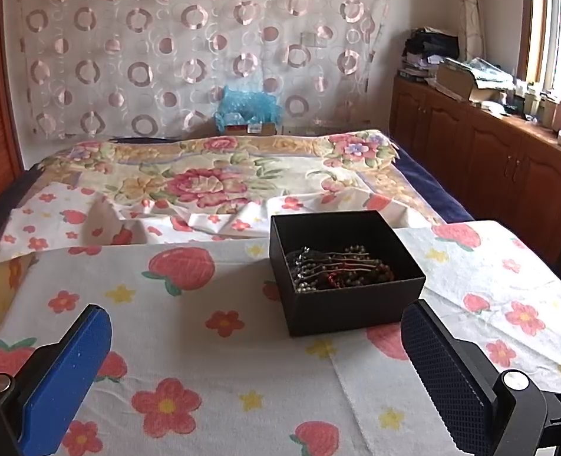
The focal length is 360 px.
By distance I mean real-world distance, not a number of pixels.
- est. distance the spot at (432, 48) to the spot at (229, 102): 4 ft
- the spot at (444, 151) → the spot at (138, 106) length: 6 ft
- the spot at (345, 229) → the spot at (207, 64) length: 6 ft
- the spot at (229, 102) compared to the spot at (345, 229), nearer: the spot at (345, 229)
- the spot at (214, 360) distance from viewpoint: 1 ft
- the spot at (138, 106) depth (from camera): 6 ft
